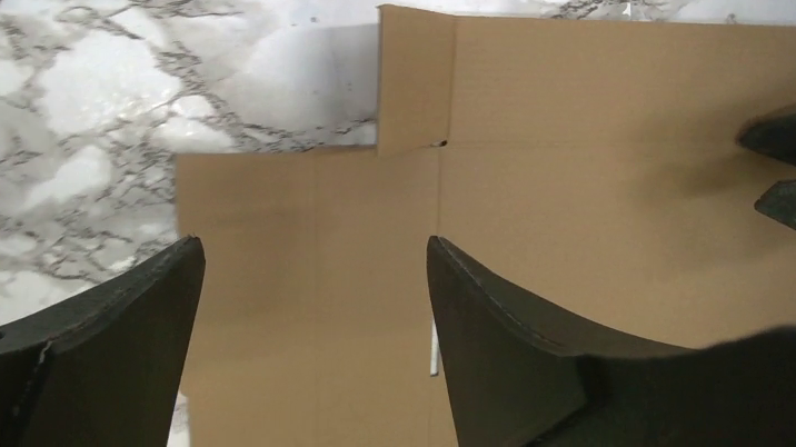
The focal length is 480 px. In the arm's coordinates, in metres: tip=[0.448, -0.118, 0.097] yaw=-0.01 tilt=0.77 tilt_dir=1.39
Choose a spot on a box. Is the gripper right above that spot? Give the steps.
Box: at (593, 185)
Where the gripper would land: (293, 206)
Offset right in the image ≈ 0.154 m
Offset up in the image ≈ 0.007 m
Image right, in the arm's axes = (cos(yaw), sin(yaw)) = (cos(-0.01), sin(-0.01)) = (1.000, -0.010)
Image up, in the arm's axes = (-sin(yaw), cos(yaw)) = (0.010, 1.000)
Move = offset right × image right + offset up × image up = 0.154 × (1.000, -0.010) + 0.007 × (0.010, 1.000) = (0.154, 0.005) m
Target = tip + move = (0.448, -0.118) + (0.154, 0.005) = (0.602, -0.113) m
Distance to move = √(0.154² + 0.005²) = 0.154 m
Lined up (within 0.02 m)? 0.154 ≥ 0.02, so no
